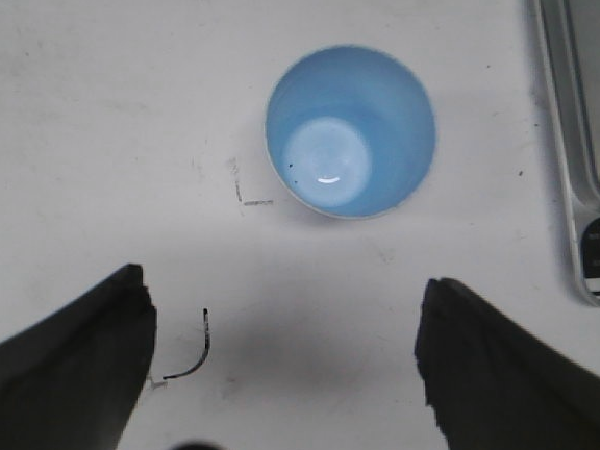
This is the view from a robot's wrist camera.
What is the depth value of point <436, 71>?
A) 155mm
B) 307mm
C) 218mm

B

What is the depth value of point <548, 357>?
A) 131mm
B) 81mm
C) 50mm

B

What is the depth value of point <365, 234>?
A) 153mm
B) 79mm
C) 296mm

C

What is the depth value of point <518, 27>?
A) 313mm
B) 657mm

A

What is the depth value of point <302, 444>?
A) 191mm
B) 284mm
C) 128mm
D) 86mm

B

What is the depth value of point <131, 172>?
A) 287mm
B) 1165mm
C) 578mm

A

